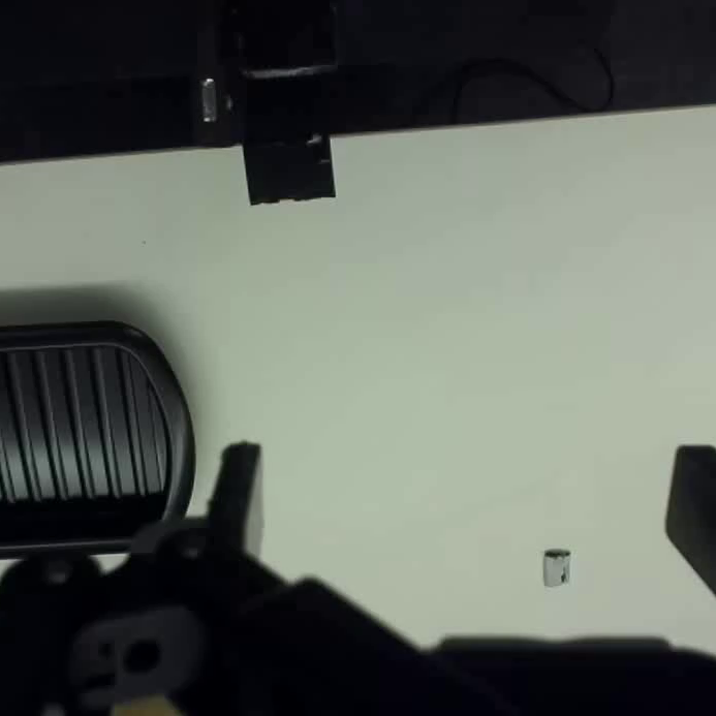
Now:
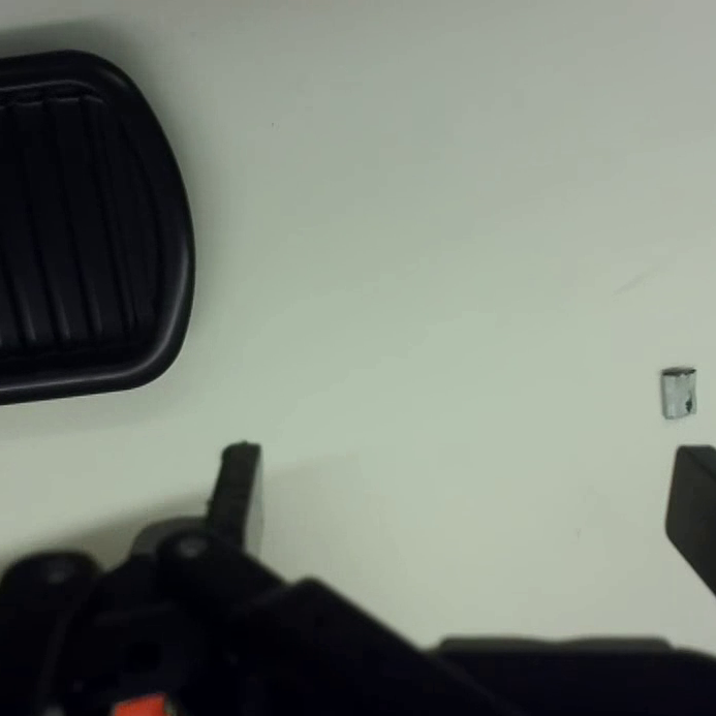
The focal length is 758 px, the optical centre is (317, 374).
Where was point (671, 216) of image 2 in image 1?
[558, 444]
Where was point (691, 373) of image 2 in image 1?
[566, 555]
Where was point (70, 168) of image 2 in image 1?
[104, 387]
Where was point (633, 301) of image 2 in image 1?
[526, 500]
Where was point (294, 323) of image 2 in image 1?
[268, 501]
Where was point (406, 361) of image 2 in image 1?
[351, 531]
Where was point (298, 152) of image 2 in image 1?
[278, 383]
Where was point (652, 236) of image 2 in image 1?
[543, 457]
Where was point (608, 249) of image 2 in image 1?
[509, 464]
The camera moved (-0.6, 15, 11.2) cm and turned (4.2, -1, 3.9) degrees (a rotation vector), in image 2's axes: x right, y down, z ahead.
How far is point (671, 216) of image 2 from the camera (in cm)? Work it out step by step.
Match in image 1: (558, 444)
Lens distortion: small
With the camera's turn undone = (558, 444) rotated by (-4.2, 1, -3.9) degrees = (581, 484)
Shift in y = 484 - 216 = 268 px
Pixels from centre = 484 - 374 = 110 px
Depth = (focal length × move down - pixels from centre × move ahead) / shift = (758 × 15 - 110 × 11.2) / 268 = (11370 - 1232) / 268 = 10138 / 268 = 37.8 cm
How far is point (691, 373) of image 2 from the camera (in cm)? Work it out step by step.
Match in image 1: (566, 555)
Lens distortion: small
With the camera's turn undone = (566, 555) rotated by (-4.2, 1, -3.9) degrees = (600, 598)
Shift in y = 598 - 373 = 225 px
Pixels from centre = 598 - 374 = 224 px
Depth = (focal length × move down - pixels from centre × move ahead) / shift = (758 × 15 - 224 × 11.2) / 225 = (11370 - 2508.8) / 225 = 8861.2 / 225 = 39.4 cm
